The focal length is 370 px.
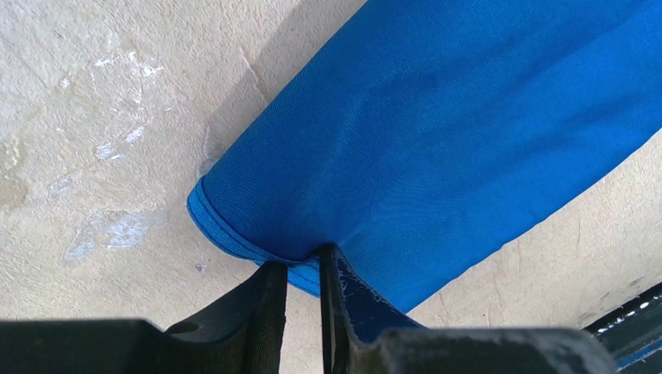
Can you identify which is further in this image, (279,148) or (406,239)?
(406,239)

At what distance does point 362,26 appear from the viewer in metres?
0.095

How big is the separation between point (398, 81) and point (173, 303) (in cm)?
12.6

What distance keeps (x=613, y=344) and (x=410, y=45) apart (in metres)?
0.285

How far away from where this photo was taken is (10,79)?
9.7cm

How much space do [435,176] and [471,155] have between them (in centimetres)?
1.3

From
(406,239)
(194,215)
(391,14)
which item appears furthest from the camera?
(406,239)

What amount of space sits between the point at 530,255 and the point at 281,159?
5.91 inches

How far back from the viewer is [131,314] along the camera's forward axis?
151 millimetres

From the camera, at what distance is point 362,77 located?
0.305 feet

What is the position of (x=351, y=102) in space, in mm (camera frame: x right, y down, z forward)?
(5, -22, 95)

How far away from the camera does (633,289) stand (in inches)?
9.07

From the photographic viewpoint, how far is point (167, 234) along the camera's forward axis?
0.133 m

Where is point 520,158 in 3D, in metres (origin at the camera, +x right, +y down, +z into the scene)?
(0.062, -0.009, 0.122)

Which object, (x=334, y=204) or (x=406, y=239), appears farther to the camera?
(x=406, y=239)

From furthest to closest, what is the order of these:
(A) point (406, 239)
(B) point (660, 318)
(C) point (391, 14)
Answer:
1. (B) point (660, 318)
2. (A) point (406, 239)
3. (C) point (391, 14)

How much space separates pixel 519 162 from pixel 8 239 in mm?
172

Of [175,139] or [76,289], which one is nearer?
[175,139]

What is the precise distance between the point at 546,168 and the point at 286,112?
0.092m

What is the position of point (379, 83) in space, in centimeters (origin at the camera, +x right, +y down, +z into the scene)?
(1.2, -2.6, 9.4)

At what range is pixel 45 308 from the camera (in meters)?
0.139

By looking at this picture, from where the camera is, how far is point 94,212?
4.83 inches

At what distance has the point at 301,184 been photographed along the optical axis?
0.342 feet
